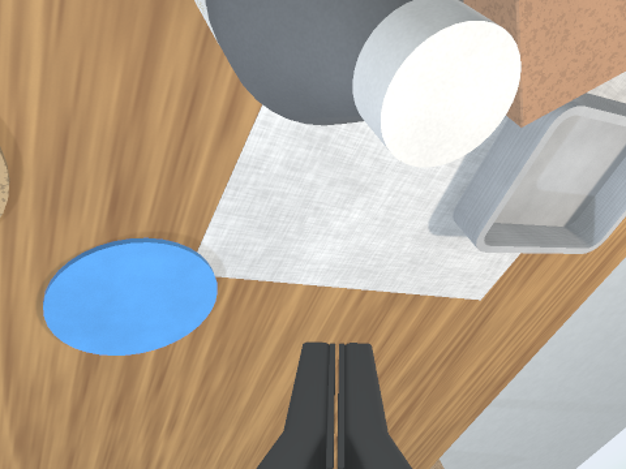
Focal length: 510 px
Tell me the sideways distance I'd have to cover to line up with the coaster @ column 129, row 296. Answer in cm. 13.0 centimetres to the left or so.
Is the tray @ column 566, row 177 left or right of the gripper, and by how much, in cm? 18.0 centimetres to the right or so.
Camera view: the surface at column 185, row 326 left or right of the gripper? For the surface at column 185, row 326, it's left.
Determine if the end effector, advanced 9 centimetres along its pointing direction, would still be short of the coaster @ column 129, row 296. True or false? True.
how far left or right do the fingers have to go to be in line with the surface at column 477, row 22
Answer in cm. It comes to 2.4 centimetres to the right.
